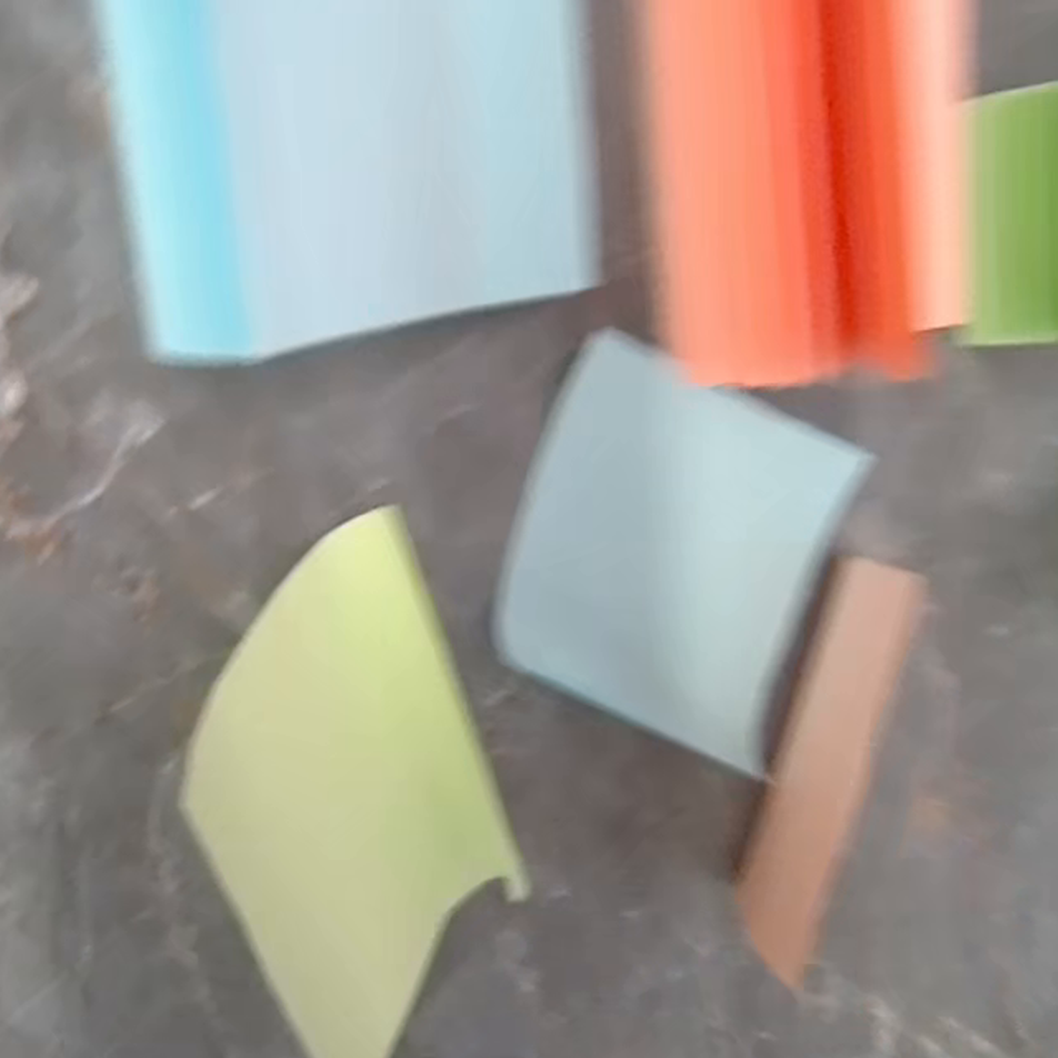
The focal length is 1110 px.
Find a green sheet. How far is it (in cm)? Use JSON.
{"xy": [340, 798], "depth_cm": 20.2}
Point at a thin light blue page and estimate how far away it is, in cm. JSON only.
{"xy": [682, 494], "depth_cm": 22.7}
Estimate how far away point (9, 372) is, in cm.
16.3
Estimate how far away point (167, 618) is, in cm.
18.1
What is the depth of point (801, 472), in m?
0.241
